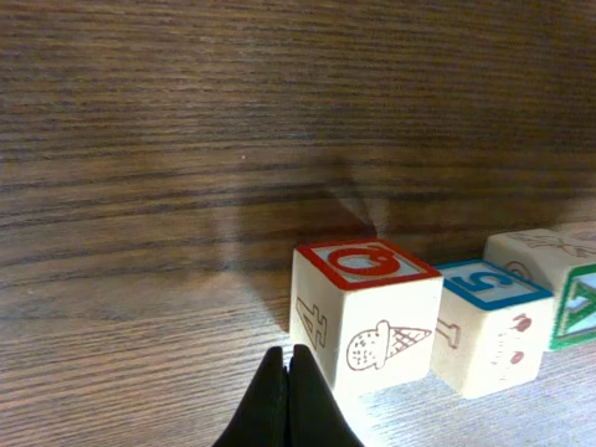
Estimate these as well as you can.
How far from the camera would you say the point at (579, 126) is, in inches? around 5.8 in
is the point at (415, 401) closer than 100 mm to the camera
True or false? false
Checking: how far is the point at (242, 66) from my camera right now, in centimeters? around 9.6 cm
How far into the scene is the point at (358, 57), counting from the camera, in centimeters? around 10.7 cm
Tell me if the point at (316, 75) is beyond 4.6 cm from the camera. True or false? true
